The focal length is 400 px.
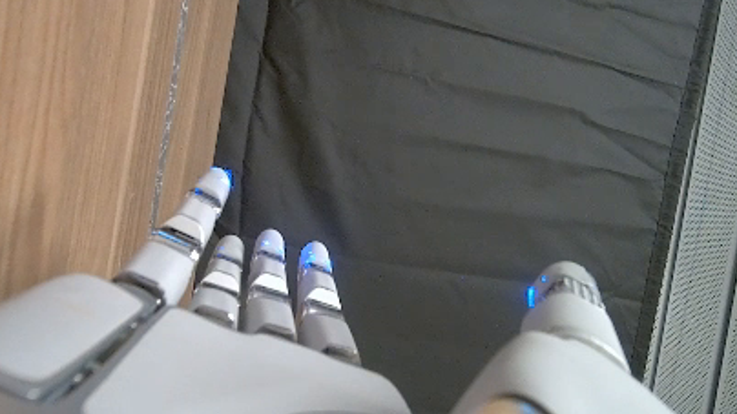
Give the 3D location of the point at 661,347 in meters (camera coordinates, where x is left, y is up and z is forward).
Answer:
(-0.934, -0.428, 1.426)

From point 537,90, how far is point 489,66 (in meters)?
0.09

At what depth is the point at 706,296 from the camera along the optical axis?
138.7 cm

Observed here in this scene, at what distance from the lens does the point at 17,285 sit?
0.553 ft

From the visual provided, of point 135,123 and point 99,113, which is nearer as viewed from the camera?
point 99,113

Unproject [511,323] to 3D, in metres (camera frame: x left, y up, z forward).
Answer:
(-0.238, -0.186, 0.716)

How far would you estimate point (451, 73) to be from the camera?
69.9 centimetres

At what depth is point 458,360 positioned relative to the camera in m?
0.69

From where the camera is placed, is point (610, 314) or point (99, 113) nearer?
point (99, 113)

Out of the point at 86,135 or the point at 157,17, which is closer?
the point at 86,135

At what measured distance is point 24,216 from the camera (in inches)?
6.61

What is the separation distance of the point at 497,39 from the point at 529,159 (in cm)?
19.1

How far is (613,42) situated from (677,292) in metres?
0.98

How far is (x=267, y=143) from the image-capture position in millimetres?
629

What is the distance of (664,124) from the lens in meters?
0.79

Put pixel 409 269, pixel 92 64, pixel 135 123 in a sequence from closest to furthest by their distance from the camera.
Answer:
pixel 92 64 < pixel 135 123 < pixel 409 269

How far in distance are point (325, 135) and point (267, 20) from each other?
18.6cm

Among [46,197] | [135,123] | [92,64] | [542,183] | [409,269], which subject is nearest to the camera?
[46,197]

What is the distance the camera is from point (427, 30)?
2.269 feet

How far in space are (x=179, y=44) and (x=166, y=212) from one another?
0.486 feet

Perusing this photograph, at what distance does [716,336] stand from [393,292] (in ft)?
4.04

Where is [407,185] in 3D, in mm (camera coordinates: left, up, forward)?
(-59, 31, 679)

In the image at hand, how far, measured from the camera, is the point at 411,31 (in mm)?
685
